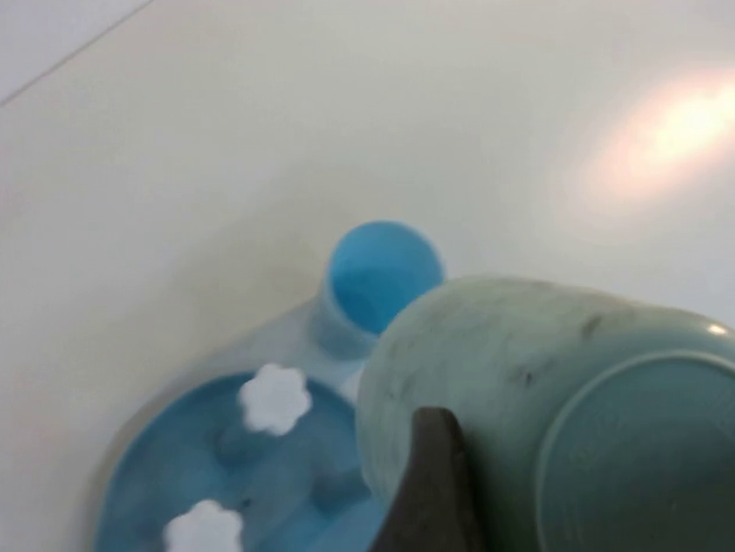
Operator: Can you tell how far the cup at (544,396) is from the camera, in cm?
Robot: 10.0 cm
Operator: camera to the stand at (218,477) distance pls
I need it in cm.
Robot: 44.9 cm
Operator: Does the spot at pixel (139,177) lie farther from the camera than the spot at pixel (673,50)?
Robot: no
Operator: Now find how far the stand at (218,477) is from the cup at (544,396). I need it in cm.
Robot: 38.5 cm
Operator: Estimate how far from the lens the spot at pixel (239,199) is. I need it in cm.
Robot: 53.2 cm
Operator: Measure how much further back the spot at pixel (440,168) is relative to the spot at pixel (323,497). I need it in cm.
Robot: 13.1 cm
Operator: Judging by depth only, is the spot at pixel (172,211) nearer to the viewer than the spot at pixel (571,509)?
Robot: no
